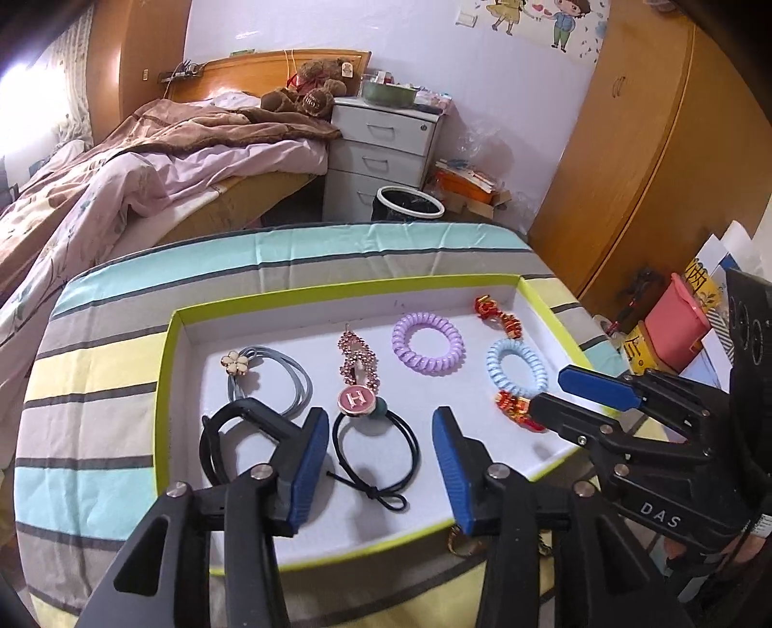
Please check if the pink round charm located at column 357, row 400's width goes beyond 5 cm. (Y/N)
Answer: N
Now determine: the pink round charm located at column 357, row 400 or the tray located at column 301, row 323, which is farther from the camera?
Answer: Farther: the tray
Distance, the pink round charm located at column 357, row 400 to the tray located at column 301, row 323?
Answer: Roughly 0.074 m.
